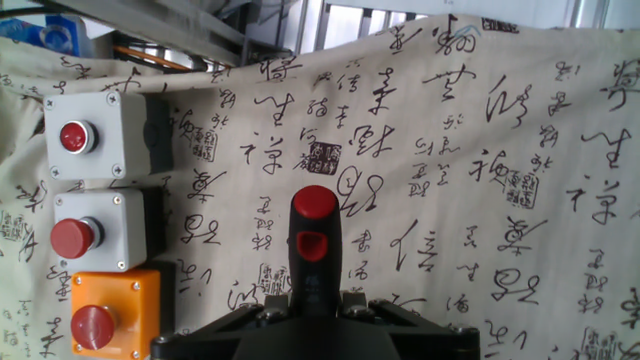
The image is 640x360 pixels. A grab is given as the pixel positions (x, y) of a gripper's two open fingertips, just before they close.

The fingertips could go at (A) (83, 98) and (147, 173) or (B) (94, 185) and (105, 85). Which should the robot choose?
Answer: B

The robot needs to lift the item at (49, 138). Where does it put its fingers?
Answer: [[81, 88], [115, 184]]

